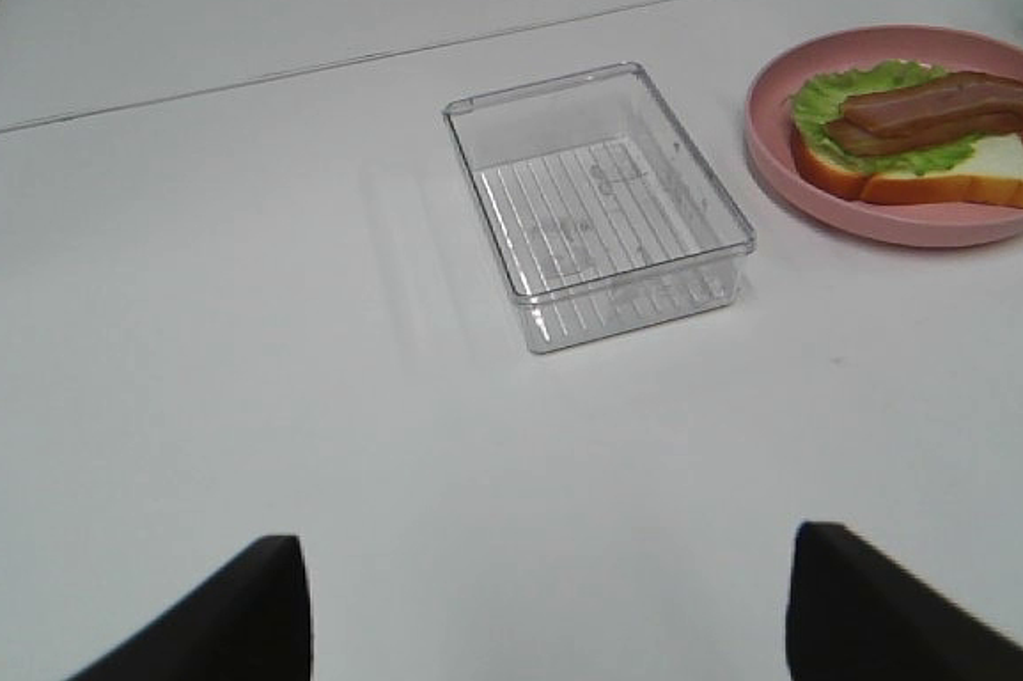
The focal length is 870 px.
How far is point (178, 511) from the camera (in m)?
0.425
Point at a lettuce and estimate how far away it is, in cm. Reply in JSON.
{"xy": [816, 105], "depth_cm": 56.3}
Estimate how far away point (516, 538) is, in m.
0.404
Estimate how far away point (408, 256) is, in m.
0.537
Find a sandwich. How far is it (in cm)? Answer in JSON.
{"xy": [894, 132], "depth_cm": 52.7}
